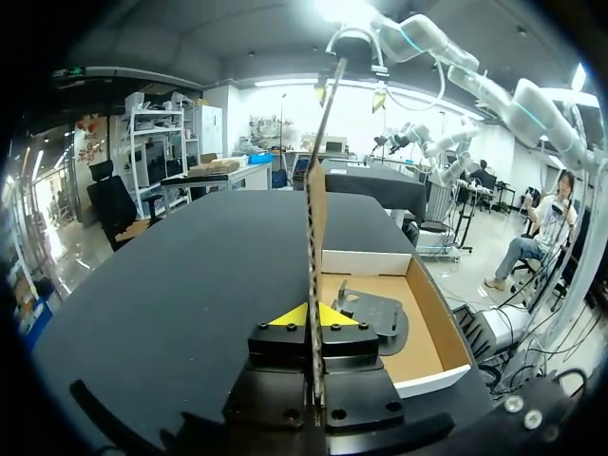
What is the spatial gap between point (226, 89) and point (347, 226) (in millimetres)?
4655

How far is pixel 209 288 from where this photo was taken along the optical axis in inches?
10.33

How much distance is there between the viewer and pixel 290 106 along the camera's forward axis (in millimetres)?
3880

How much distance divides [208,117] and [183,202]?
173.3cm

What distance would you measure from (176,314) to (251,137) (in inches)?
193.20

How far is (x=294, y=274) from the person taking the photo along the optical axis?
30.6 cm

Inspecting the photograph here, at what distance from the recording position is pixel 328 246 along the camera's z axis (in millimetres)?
385

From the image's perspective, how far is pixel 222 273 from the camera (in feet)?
0.98

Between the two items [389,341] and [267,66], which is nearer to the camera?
[389,341]

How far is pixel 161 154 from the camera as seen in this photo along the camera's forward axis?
218.8cm

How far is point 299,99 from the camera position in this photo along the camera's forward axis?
3774 millimetres

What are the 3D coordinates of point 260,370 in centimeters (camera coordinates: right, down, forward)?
(-2.0, 5.1, 6.1)

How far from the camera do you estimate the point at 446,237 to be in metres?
1.52

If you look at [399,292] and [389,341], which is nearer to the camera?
[389,341]

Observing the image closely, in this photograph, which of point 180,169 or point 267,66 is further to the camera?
point 267,66

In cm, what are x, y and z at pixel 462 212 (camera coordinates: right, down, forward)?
(152.9, -23.3, 163.0)

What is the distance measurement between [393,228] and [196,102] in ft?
13.14

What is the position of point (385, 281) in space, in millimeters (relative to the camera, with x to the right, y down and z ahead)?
(110, 72, 287)

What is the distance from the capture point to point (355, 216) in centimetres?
54.1

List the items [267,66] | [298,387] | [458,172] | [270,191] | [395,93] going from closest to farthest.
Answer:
[298,387] → [270,191] → [458,172] → [267,66] → [395,93]

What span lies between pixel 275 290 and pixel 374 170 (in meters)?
1.43

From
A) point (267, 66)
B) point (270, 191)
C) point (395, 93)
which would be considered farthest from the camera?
point (395, 93)

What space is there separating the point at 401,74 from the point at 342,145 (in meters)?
2.25
